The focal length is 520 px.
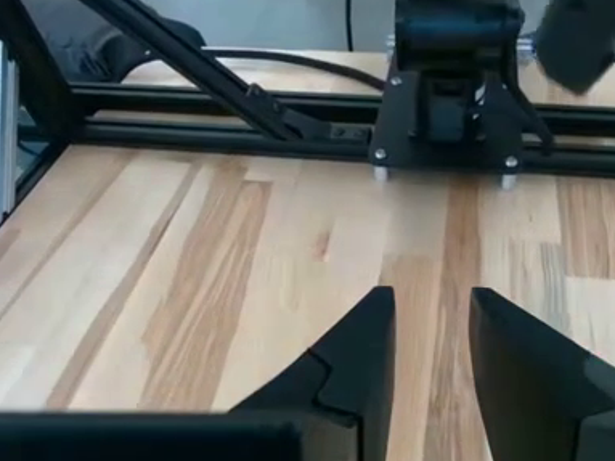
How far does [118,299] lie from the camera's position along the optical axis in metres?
0.400

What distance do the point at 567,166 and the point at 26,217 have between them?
0.456 meters

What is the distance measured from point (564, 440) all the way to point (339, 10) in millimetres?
2566

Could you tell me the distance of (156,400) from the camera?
0.341 metres

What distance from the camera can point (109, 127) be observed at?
52.0cm

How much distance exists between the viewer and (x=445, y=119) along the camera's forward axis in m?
0.406

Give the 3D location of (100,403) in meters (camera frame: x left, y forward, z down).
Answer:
(0.127, 0.346, 0.108)

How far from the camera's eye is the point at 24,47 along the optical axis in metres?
0.462

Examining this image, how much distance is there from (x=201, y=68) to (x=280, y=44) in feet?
6.368

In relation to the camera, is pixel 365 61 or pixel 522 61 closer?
pixel 522 61

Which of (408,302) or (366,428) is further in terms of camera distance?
(408,302)

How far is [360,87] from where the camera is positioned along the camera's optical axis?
53.0 centimetres

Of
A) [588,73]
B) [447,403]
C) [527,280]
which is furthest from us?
[527,280]

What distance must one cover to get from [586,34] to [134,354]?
0.332 meters

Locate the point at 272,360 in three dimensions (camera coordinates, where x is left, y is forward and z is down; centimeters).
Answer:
(2.1, 34.6, 8.4)

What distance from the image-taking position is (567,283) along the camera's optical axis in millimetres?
345

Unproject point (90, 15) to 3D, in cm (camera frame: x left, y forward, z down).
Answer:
(36.6, 94.0, -36.9)

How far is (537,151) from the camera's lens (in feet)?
1.360

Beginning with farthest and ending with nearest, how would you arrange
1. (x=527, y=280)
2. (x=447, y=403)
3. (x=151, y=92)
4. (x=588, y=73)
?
(x=151, y=92), (x=527, y=280), (x=447, y=403), (x=588, y=73)

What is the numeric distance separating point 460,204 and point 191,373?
234mm

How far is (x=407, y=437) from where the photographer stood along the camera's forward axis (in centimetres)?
29.7

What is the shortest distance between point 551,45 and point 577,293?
25.5 cm

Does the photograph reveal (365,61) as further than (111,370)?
Yes
